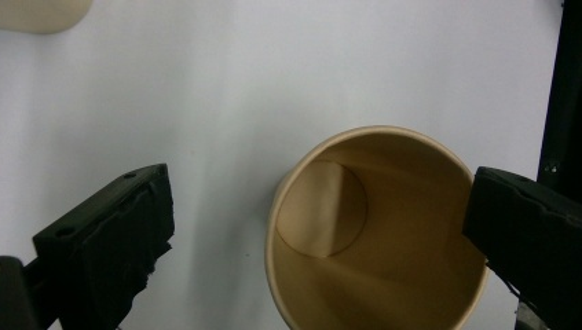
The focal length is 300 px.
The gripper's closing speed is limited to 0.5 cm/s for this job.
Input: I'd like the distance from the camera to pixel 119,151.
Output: 15.2 centimetres
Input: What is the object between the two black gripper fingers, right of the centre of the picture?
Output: A tan cup
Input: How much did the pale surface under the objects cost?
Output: I can't tell what the surface cost from a photo.
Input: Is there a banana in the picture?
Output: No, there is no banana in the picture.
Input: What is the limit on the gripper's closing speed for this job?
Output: The closing speed is limited to 0.5 cm/s.
